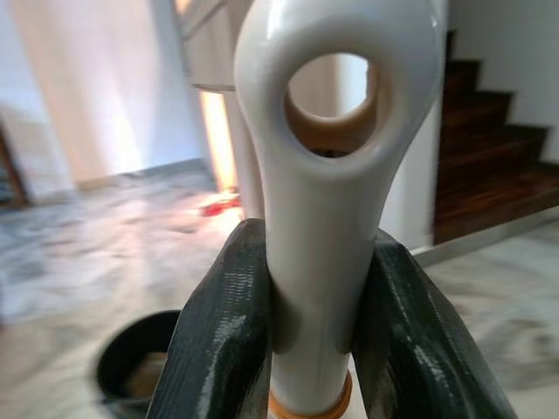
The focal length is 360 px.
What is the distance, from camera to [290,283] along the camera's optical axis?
0.217 feet

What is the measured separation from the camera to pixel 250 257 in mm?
70

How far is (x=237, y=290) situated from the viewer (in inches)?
2.46

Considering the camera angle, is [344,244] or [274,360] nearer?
[344,244]

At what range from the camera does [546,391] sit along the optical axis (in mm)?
837

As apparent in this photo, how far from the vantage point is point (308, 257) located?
62mm

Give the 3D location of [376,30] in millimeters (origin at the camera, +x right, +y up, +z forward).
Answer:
(16, 30, 59)

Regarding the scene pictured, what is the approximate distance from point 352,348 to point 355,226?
3.8 cm

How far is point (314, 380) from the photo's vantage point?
8.4cm

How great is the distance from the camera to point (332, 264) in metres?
0.062

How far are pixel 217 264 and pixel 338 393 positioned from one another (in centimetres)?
5.0

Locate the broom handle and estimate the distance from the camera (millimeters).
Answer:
[337,218], 58 millimeters

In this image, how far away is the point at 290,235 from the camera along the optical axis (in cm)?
6.1

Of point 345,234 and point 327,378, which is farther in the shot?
point 327,378

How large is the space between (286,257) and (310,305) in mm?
12

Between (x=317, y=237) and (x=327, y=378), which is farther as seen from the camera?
(x=327, y=378)

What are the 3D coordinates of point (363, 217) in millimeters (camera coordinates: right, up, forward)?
(14, -2, 60)
